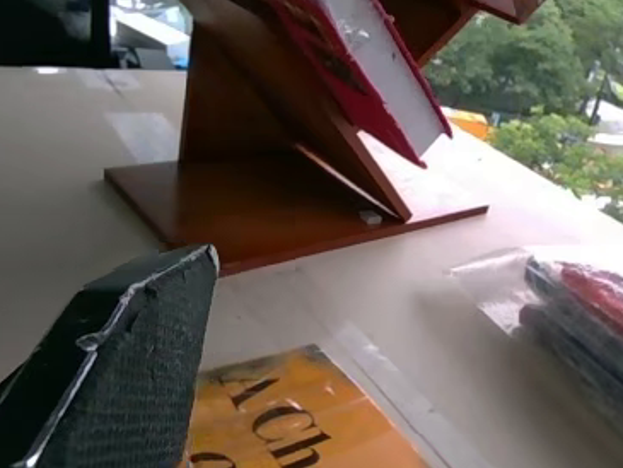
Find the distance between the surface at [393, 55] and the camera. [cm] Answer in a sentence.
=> I'd say 35.4 cm.
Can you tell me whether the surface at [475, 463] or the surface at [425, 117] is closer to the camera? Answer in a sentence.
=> Pretty sure it's the surface at [475, 463].
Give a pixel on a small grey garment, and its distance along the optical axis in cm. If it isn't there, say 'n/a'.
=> n/a
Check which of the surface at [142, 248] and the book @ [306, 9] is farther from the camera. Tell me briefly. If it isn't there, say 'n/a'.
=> The surface at [142, 248], I'd say.
